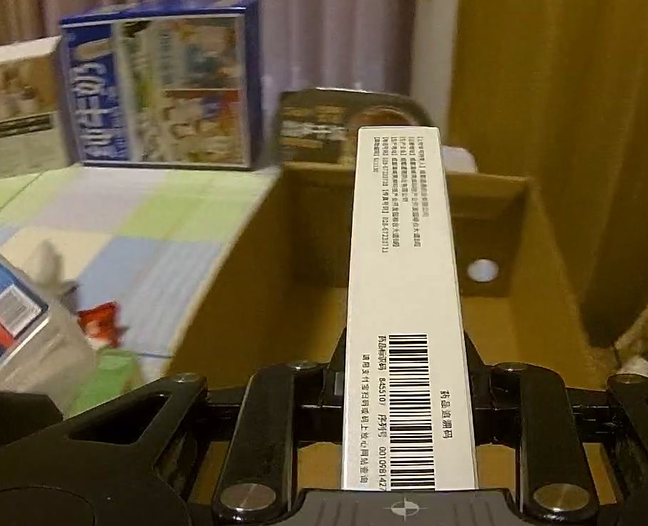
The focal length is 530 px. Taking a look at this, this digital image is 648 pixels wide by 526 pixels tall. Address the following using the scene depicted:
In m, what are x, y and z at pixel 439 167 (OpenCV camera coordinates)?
(0.029, -0.024, 0.130)

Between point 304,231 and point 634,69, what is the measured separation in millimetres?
584

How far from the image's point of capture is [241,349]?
1.194 ft

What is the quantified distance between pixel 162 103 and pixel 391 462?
2.249 ft

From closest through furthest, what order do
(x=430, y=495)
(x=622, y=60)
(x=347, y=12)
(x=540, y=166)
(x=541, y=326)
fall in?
(x=430, y=495), (x=541, y=326), (x=622, y=60), (x=540, y=166), (x=347, y=12)

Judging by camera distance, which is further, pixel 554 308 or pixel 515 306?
pixel 515 306

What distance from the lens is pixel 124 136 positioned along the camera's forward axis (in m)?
0.715

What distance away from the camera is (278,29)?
1.496 m

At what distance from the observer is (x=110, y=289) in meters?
0.521

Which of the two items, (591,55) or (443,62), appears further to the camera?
(443,62)

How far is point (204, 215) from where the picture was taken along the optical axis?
0.638 meters

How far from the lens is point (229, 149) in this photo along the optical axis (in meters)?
0.711

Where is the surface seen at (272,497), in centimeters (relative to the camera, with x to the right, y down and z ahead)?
(-0.7, 2.9, 6.1)

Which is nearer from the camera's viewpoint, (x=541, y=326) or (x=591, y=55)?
(x=541, y=326)

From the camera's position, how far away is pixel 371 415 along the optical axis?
0.295 ft

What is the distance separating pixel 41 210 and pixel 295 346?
43.5cm

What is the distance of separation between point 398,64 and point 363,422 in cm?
154.9

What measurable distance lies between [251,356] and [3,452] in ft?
1.048

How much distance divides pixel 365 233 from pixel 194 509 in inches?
2.88

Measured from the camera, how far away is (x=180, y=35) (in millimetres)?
621

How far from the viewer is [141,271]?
21.54 inches

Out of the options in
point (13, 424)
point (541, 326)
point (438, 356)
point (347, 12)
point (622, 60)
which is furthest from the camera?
point (347, 12)

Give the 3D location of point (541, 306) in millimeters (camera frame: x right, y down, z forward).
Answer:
(154, 33, 361)
